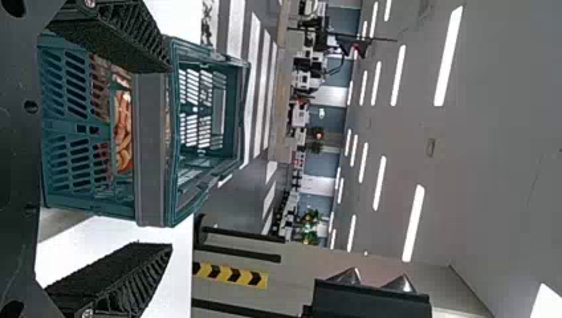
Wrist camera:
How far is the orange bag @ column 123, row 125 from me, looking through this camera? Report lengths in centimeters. 37.7 centimeters
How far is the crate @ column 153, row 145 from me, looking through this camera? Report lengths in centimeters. 28.3 centimeters
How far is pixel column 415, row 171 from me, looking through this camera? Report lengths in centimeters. 450.2 centimeters
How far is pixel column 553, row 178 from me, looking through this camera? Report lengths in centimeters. 196.4 centimeters
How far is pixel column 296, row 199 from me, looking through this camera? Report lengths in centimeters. 1162.6 centimeters
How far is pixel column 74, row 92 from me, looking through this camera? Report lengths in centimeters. 29.5 centimeters
